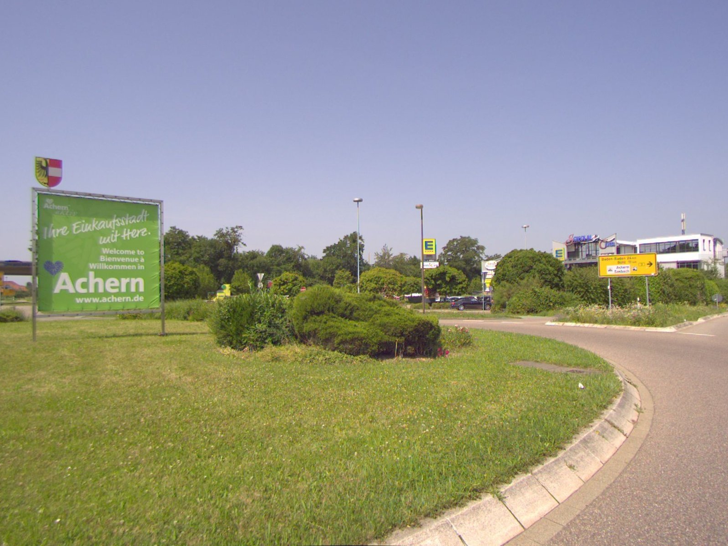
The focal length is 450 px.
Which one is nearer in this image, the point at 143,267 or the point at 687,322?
the point at 143,267

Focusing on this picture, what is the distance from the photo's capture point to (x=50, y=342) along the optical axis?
350 inches

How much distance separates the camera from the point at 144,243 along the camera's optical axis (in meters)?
10.9

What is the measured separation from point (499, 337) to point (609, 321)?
12677 millimetres

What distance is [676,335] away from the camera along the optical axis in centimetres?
1530

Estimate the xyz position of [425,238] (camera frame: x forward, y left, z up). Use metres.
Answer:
(56.75, -7.71, 4.13)

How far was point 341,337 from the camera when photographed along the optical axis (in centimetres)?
835

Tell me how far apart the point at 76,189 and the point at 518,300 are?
1284 inches

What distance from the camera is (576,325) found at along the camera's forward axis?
20.6 metres

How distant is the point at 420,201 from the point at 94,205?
27592 mm

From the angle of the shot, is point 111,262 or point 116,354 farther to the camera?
point 111,262

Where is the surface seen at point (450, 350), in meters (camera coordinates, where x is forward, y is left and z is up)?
(9.58, -1.85, -1.59)

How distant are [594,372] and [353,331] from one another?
13.1ft

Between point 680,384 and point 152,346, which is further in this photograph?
point 152,346

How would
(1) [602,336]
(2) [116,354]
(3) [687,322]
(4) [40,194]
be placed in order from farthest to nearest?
(3) [687,322] > (1) [602,336] > (4) [40,194] > (2) [116,354]

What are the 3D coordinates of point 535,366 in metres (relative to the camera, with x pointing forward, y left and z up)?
(7.59, -2.88, -1.51)

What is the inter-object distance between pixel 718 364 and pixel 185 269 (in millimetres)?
49841

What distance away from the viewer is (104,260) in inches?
409

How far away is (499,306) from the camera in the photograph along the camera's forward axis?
39.3 meters

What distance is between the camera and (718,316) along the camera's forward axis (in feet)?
82.9

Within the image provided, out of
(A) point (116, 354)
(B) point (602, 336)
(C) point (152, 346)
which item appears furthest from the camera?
(B) point (602, 336)

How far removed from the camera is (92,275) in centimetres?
1022

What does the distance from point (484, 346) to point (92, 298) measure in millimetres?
9079
